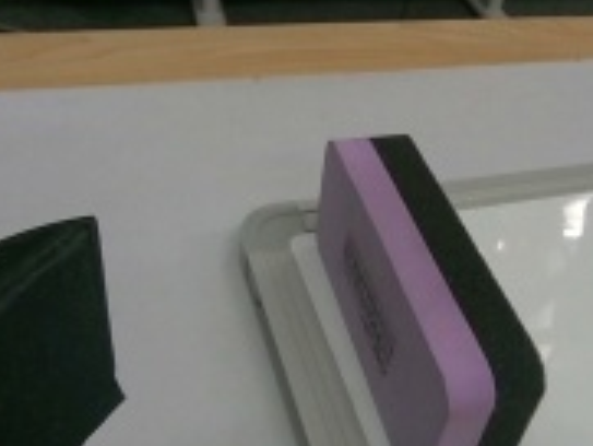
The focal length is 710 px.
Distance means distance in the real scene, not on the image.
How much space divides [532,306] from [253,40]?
259mm

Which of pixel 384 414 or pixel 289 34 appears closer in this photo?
pixel 384 414

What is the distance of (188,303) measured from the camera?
0.259m

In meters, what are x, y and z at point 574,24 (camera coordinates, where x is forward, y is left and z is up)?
(0.487, -0.200, 0.142)

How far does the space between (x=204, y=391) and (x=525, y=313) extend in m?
0.115

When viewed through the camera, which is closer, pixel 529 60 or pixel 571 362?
pixel 571 362

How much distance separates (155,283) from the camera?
26.4cm

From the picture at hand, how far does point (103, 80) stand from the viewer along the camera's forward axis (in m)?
0.395

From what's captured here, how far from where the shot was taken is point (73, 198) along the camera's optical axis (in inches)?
11.70

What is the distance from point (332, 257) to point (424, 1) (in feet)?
5.885

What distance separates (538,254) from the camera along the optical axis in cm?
27.1

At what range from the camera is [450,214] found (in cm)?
20.9

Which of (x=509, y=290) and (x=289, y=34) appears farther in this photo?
(x=289, y=34)

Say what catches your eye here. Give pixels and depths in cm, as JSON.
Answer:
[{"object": "eraser", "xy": [420, 309], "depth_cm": 18.0}]

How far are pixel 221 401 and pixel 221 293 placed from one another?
0.046 metres

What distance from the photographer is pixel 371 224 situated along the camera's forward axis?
0.205 metres

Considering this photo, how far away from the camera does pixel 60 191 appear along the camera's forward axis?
29.9 centimetres

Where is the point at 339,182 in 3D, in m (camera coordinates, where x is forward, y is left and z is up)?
(0.232, -0.014, 0.013)
